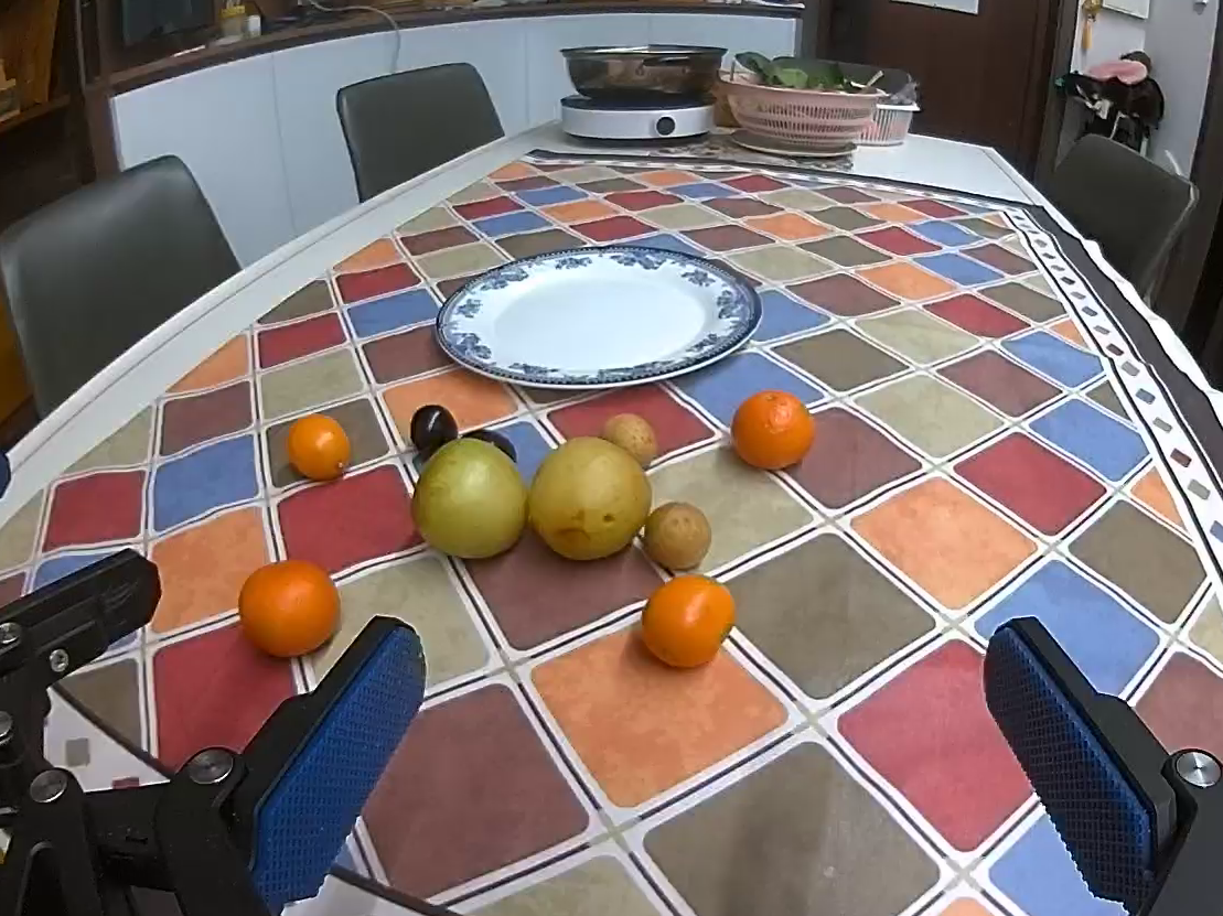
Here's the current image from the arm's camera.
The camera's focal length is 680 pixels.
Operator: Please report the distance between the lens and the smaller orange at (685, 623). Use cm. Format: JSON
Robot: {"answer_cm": 22.2}
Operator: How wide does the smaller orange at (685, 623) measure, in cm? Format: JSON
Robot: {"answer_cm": 2.9}
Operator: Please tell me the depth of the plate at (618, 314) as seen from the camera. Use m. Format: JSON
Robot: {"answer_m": 0.460}
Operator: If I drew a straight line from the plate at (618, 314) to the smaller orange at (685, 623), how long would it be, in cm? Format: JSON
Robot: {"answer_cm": 28.2}
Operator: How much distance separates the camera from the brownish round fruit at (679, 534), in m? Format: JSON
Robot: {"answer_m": 0.261}
